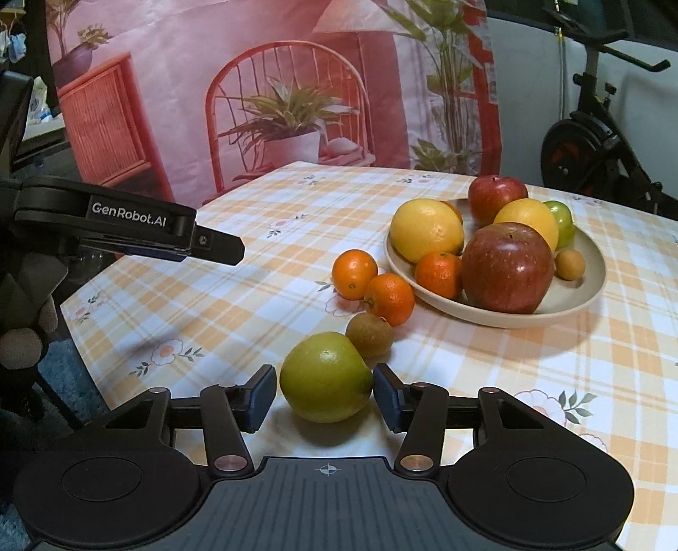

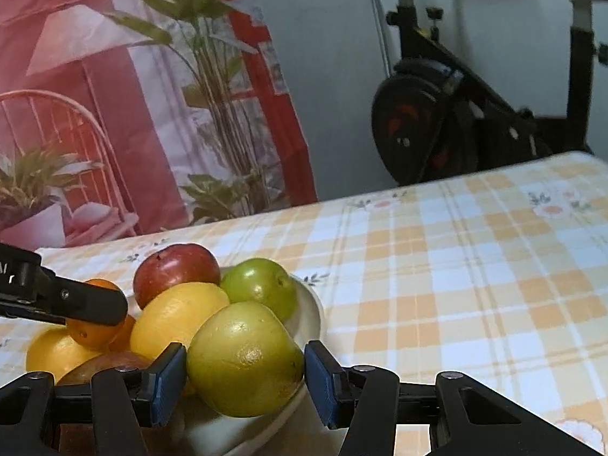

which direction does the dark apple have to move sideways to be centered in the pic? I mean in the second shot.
right
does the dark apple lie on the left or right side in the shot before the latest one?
right
